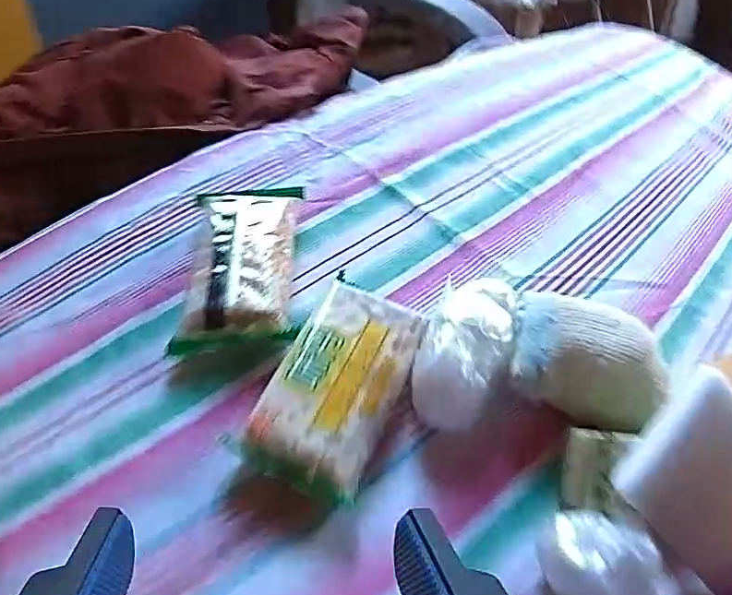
Given the white rectangular block at column 710, row 485 and the yellow-labelled packet at column 338, row 390, return the one farther from the camera.
(A) the yellow-labelled packet
(B) the white rectangular block
-> A
From where this photo was taken, how far away is the green-edged snack packet at column 241, row 275?
(A) 26.7 centimetres
(B) 54.7 centimetres
-> A
How far away does the surface at column 571, row 122 sit from the point where this was shot?
(A) 82.3 centimetres
(B) 11.6 centimetres
(C) 42.8 centimetres
(D) 22.3 centimetres
-> C
Give me the depth of the surface at column 444, row 218.
(A) 33.4 centimetres
(B) 19.8 centimetres
(C) 11.8 centimetres
(D) 7.0 centimetres
-> A
Find the distance between the yellow-labelled packet at column 338, row 390 and the surface at column 444, row 218.
(A) 4.5 centimetres
(B) 2.5 centimetres
(C) 14.8 centimetres
(D) 8.2 centimetres
-> C
what is distance of the surface at column 240, row 292 to the camera
(A) 52.5 centimetres
(B) 26.0 centimetres
-> B
How far off is the green-edged snack packet at column 241, row 275 from the white rectangular block at column 710, row 485?
(A) 47.0 centimetres
(B) 10.6 centimetres
(C) 22.3 centimetres
-> C
